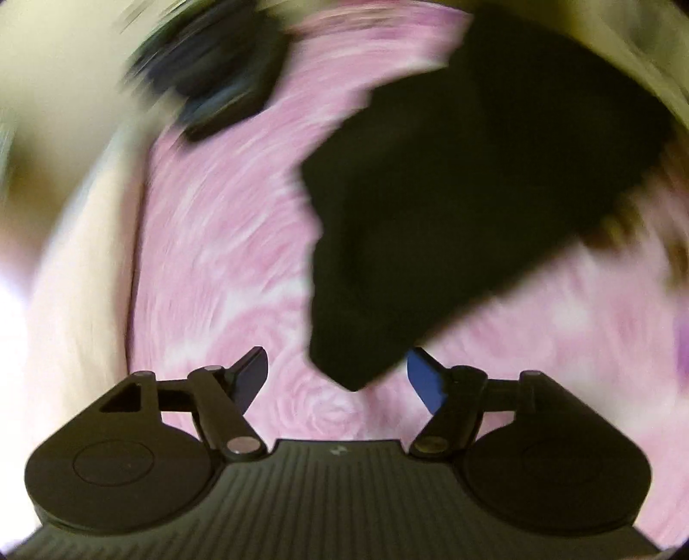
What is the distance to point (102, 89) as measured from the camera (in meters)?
0.861

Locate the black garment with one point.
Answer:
(452,194)

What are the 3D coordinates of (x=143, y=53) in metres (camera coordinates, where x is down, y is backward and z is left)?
(-0.410, -0.380, 0.357)

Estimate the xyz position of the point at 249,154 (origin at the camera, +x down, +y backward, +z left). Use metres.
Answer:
(-0.202, -0.463, 0.146)

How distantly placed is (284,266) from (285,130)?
239 mm

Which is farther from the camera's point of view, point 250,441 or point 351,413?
point 351,413

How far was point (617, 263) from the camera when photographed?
0.557 ft

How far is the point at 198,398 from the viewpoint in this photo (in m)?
0.079

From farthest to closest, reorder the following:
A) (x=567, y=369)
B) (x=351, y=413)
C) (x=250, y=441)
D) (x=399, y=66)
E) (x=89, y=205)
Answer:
(x=89, y=205) → (x=399, y=66) → (x=351, y=413) → (x=567, y=369) → (x=250, y=441)

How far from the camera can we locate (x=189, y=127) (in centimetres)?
56.1

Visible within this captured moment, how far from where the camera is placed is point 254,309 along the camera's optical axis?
324mm

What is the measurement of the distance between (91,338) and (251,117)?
18.91 inches

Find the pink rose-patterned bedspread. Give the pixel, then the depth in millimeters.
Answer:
(224, 241), 399 millimeters

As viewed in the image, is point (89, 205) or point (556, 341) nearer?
point (556, 341)

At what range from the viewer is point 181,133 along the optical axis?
577mm

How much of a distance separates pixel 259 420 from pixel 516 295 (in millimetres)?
249

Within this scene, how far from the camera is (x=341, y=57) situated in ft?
1.533

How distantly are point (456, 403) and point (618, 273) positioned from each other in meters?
0.195

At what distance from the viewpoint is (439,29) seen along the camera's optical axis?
1.236ft
